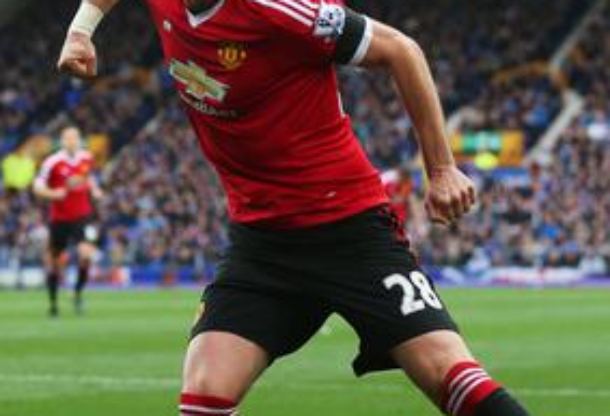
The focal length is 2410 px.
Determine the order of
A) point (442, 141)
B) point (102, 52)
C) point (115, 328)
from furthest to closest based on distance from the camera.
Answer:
1. point (102, 52)
2. point (115, 328)
3. point (442, 141)

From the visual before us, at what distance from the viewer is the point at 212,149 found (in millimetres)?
7109

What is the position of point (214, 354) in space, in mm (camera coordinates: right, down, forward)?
(-259, 419, 6901)

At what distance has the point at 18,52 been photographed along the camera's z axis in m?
61.0

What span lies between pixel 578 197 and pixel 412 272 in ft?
149

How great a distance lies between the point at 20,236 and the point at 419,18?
40.0 feet

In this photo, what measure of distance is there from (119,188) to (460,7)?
1022cm

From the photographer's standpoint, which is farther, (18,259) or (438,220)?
(18,259)

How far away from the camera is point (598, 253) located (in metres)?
50.3

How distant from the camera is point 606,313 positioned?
3136 cm

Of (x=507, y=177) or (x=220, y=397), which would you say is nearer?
(x=220, y=397)

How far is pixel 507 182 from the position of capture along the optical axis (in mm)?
53055

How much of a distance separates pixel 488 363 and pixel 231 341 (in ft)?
42.6

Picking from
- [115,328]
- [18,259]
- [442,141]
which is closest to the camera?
[442,141]

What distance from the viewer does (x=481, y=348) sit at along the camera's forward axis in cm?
2218

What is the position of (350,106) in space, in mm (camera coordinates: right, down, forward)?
(1061, -2375, 56404)

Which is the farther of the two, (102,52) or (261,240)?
(102,52)

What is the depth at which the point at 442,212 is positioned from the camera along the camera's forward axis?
21.0 feet

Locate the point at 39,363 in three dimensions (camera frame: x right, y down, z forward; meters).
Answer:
(-2.14, 1.25, 19.52)

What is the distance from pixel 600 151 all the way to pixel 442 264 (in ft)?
16.8

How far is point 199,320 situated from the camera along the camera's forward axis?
704 cm

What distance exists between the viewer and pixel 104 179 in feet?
183

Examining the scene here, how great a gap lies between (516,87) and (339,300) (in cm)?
5013
